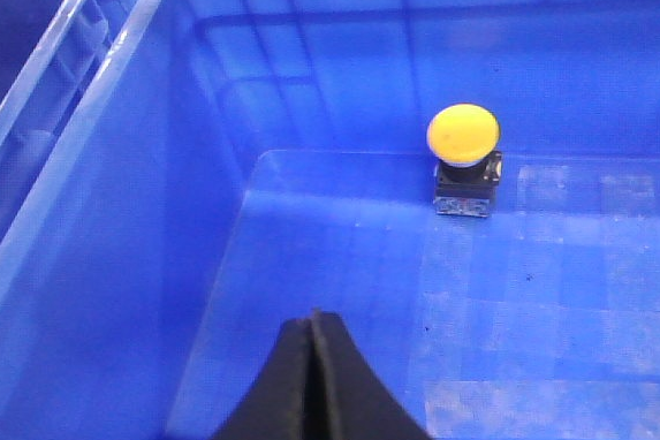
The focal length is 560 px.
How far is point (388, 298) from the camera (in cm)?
33.7
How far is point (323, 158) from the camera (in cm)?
41.0
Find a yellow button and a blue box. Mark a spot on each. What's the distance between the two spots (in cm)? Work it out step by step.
Yellow button: pixel (464, 130), depth: about 30.4 cm
Blue box: pixel (234, 183), depth: about 39.7 cm
Difference across the image: about 13.9 cm
Depth difference = 39.7 - 30.4 = 9.3 cm
Straight-line distance = sqrt(difference across the image^2 + depth difference^2) = sqrt(13.9^2 + 9.3^2) = 16.7 cm
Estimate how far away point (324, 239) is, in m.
0.374
